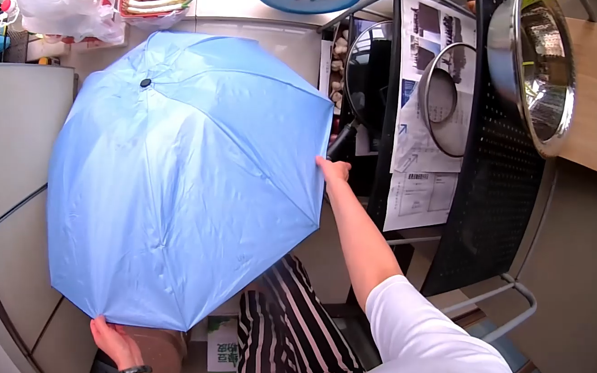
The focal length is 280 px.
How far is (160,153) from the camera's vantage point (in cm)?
45.5

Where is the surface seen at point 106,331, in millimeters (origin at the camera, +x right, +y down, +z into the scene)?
(-325, 259, 353)

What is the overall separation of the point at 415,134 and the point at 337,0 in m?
0.612

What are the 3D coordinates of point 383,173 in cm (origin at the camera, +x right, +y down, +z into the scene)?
(18.9, -2.8, 60.2)

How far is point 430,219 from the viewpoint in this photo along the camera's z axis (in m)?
0.709

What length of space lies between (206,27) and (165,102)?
1.336 m

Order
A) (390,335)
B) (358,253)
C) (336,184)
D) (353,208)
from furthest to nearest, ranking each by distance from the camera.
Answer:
1. (336,184)
2. (353,208)
3. (358,253)
4. (390,335)

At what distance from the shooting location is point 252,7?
34.77 inches

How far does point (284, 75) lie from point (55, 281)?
0.769 metres

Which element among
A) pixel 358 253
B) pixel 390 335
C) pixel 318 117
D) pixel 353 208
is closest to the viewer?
pixel 390 335

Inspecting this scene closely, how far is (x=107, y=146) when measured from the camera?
44.1 centimetres

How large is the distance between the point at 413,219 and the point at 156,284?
61.2 centimetres

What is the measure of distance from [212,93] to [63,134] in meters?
0.381

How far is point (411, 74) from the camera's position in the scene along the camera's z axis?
1.792ft

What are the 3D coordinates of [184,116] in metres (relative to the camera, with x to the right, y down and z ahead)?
(-0.212, -0.131, 0.483)

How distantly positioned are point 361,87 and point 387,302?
59.2cm

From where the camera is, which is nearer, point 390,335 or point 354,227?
point 390,335

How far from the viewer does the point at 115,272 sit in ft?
1.348

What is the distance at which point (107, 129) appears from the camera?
17.65 inches

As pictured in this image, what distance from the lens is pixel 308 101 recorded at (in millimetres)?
693

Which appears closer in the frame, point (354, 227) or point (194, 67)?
point (354, 227)

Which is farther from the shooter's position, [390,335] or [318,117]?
[318,117]

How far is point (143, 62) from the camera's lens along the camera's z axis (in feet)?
1.771
